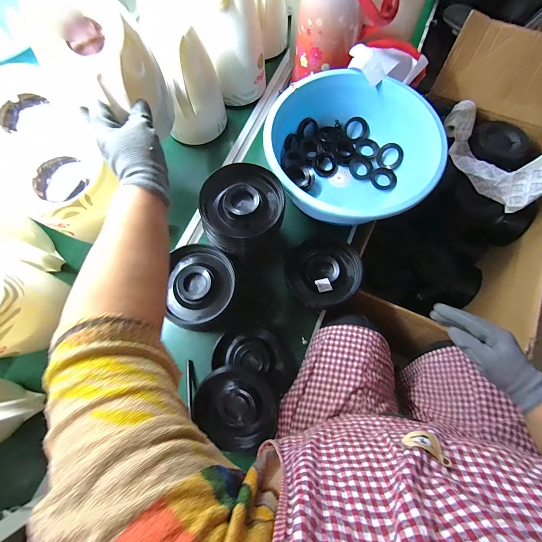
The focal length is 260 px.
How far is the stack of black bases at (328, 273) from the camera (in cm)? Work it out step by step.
Edges: (284, 273), (363, 273)
True span ≈ 17.2 cm
Span in pixels = 363 − 284 = 79 px
Distance from the camera = focal length × true span / span in pixels = 260 × 17.2 / 79 = 56.6 cm
